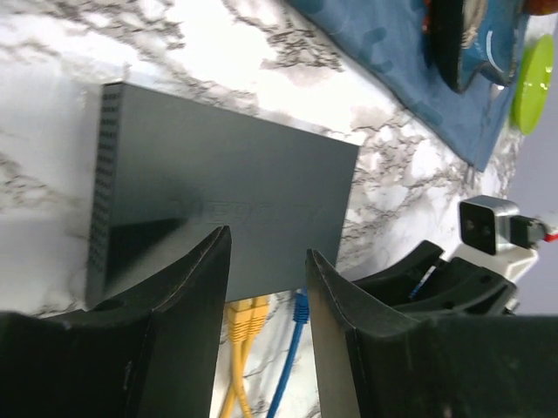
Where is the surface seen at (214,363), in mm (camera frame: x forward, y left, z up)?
(109, 22, -48)

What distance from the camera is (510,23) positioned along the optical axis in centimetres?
34.7

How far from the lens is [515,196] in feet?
2.169

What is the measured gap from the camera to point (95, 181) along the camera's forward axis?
147mm

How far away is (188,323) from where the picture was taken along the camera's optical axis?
83 mm

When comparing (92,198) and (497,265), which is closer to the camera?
(92,198)

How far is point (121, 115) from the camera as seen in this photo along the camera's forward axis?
0.415 ft

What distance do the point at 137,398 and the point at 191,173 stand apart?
0.349 feet

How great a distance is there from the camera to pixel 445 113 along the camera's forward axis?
0.335m

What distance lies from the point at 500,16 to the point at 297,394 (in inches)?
16.68

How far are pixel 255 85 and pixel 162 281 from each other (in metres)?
0.137

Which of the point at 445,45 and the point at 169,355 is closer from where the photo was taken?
the point at 169,355

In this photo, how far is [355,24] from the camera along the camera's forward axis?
8.21 inches

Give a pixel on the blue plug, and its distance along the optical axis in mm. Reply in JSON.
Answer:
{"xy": [300, 305], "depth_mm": 246}

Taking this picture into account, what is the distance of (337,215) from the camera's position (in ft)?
0.771

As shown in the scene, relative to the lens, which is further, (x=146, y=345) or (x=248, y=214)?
(x=248, y=214)

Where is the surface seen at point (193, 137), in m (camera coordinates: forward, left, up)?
(0.148, 0.038, 0.033)

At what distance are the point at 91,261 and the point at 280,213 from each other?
0.098 m
